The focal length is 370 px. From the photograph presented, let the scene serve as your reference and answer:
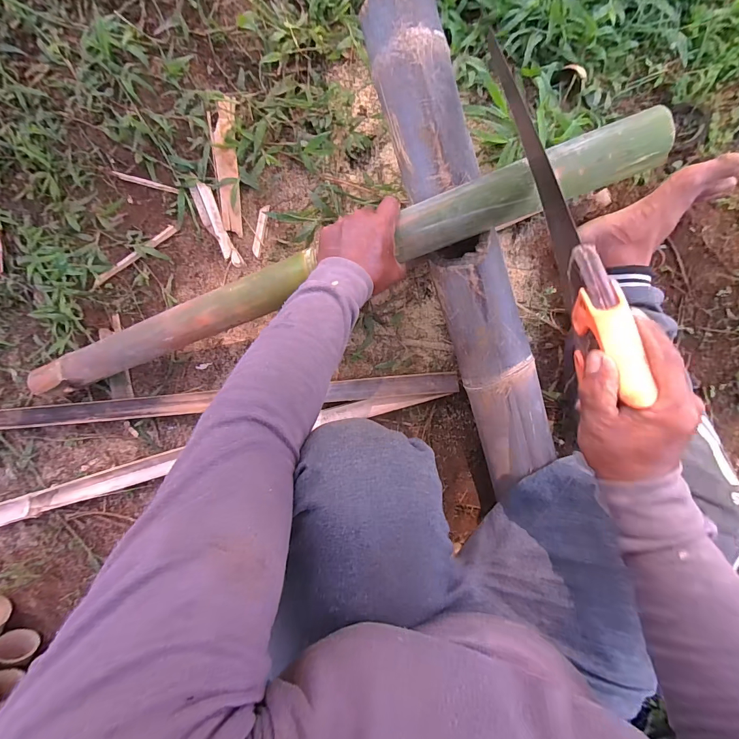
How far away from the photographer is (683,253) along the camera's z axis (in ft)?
1.914

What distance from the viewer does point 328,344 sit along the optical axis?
35.5 centimetres

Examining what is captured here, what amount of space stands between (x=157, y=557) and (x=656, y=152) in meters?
0.570

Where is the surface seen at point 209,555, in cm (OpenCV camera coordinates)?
(-8.6, 10.0, 19.6)

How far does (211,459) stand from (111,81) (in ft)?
2.377

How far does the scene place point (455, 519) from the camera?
639 millimetres

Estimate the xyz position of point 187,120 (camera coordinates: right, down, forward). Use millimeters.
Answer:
(-303, -415, 610)

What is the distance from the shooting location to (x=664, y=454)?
0.270 metres

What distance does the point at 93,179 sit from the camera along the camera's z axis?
625 millimetres

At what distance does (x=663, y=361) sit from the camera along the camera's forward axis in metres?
0.265

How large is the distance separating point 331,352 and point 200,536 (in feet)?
0.654

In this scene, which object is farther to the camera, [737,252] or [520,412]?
[737,252]

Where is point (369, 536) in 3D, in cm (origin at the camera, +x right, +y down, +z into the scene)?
(0.0, 11.6, 25.5)

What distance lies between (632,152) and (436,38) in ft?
0.871

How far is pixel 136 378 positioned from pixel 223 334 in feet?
0.599

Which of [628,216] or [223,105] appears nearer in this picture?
[628,216]

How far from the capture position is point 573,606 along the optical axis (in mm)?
402

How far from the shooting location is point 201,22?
59.8cm

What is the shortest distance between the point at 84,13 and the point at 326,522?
35.51 inches

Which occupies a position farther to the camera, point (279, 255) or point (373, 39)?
point (279, 255)

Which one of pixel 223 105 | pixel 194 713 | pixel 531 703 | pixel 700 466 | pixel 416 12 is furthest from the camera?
pixel 223 105

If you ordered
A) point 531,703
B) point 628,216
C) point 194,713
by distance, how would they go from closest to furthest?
point 194,713 → point 531,703 → point 628,216

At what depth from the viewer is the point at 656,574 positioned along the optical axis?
28.0 cm
